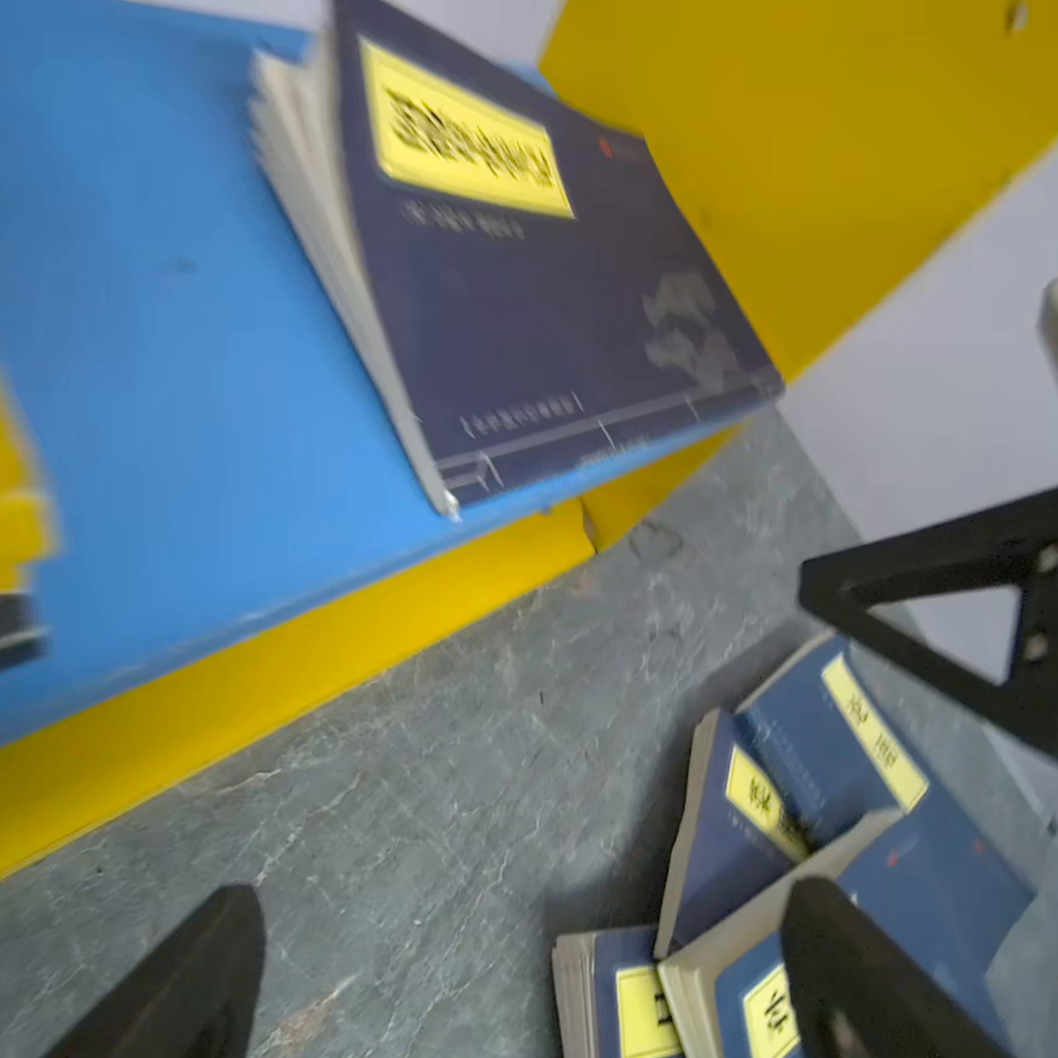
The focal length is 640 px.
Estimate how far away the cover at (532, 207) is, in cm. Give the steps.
True size ≈ 13.9 cm
Endpoints: (482, 58), (615, 451)
Size in the image = √((615 − 482)² + (451 − 58)²) = 415 px
Distance = focal length × true size ÷ size in the image = 640 × 13.9 ÷ 415 = 21.4 cm
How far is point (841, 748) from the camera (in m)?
0.38
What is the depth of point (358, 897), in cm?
25.7
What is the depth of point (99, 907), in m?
0.22
